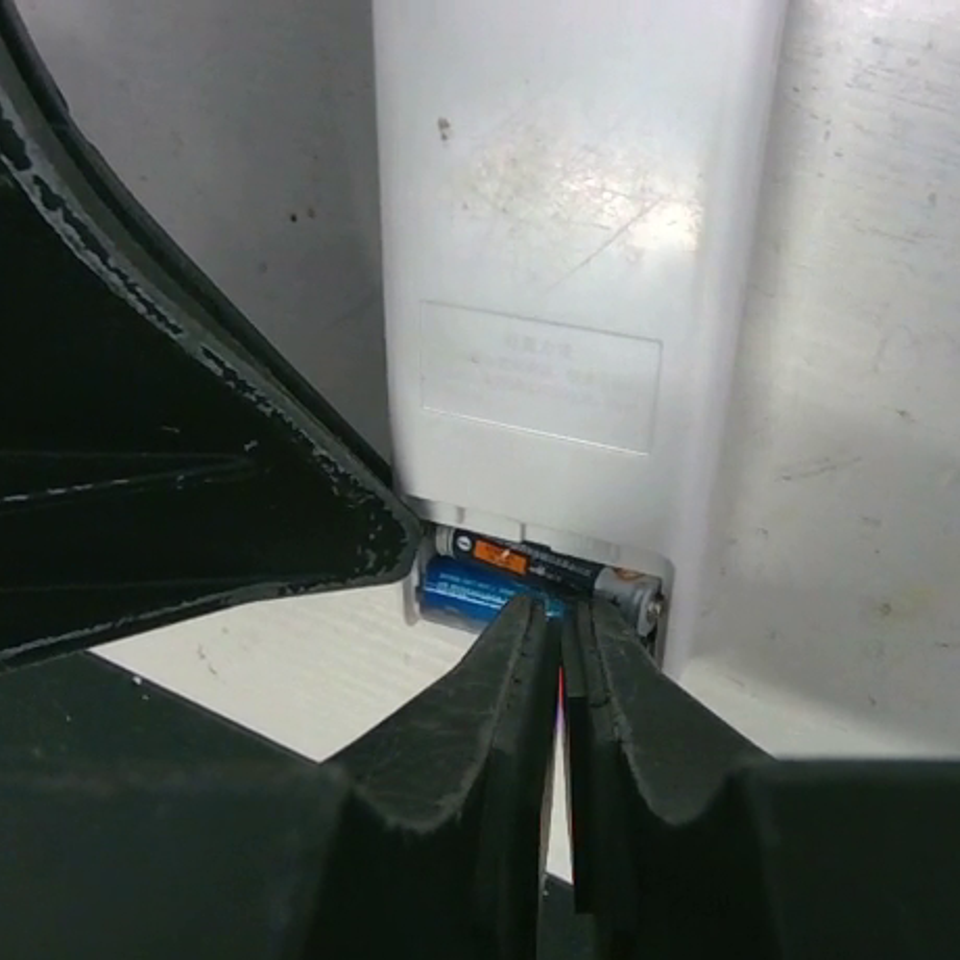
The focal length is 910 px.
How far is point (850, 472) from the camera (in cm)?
14.4
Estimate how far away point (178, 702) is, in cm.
22.8
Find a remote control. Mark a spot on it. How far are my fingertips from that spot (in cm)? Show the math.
Where the fingertips would meet: pixel (559, 611), depth ≈ 14.9 cm
Remote control: pixel (587, 251), depth ≈ 12.4 cm
Ahead = object depth − fingertip depth = 12.4 − 14.9 = -2.5 cm
Right of the fingertips ≈ 0.4 cm
Down from the fingertips ≈ -5.2 cm
Distance = √(ahead² + right² + down²) = √((-2.5)² + 0.4² + (-5.2)²) = 5.8 cm
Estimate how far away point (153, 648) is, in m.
0.223
